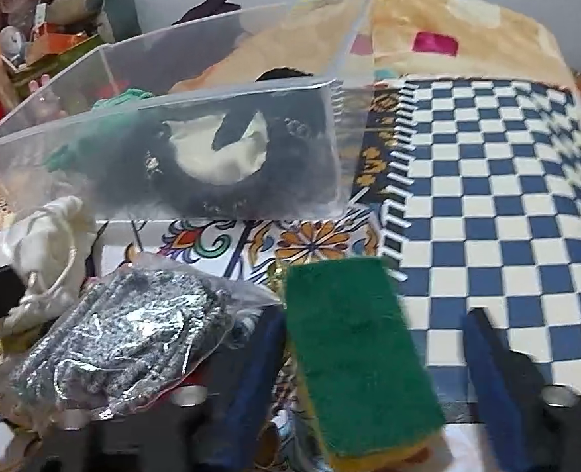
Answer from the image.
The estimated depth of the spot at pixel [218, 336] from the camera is 0.14 m.
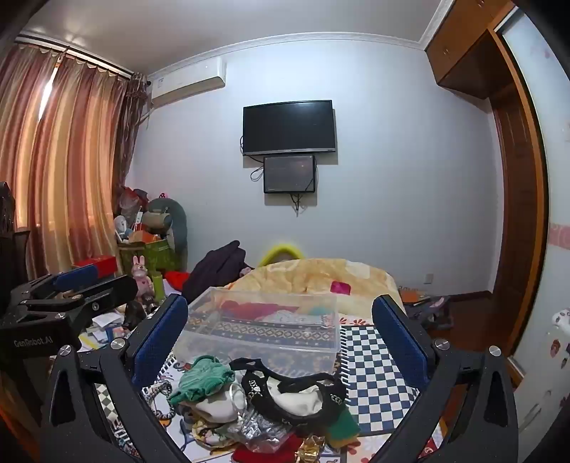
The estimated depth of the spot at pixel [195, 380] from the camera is 0.20 m.
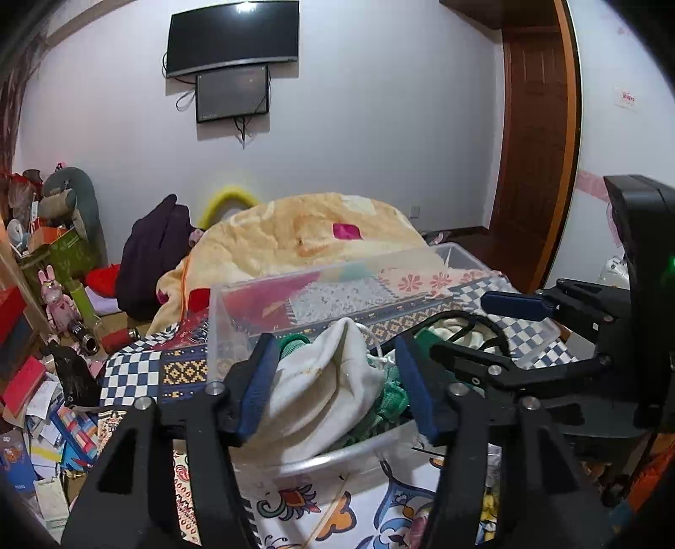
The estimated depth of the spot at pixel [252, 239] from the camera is 0.71 m.
